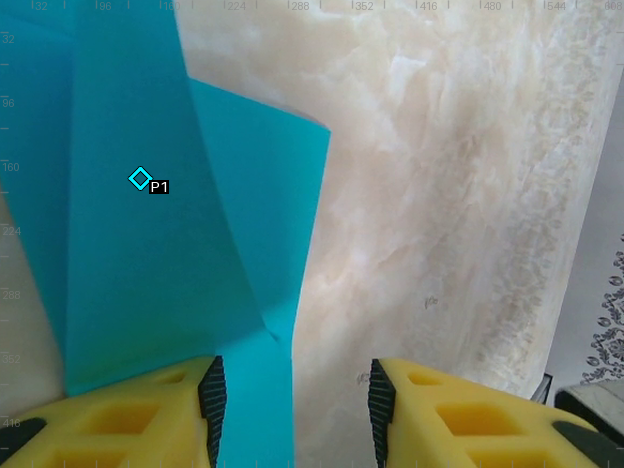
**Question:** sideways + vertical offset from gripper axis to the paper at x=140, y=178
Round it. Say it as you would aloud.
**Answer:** one inch left; two inches up

